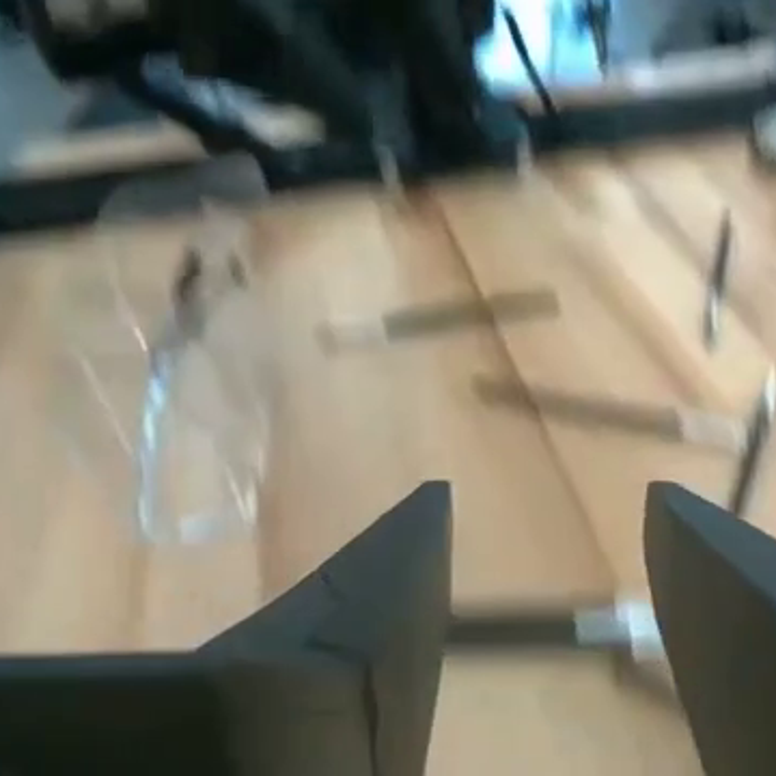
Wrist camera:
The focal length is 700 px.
> to reach the organizer at x=203, y=378 do the jaws go right?
A) Yes B) No
B) No
> Forward gap along the tool axis between gripper tips and the organizer at x=203, y=378?
A) 26.3 cm B) 59.2 cm C) 17.6 cm D) 39.5 cm
A) 26.3 cm
> From the wrist camera's point of view, how high or low is the silver-ferruled brush at x=546, y=628 relative to the gripper's aim?
A) up: 12.1 cm B) down: 12.1 cm
B) down: 12.1 cm
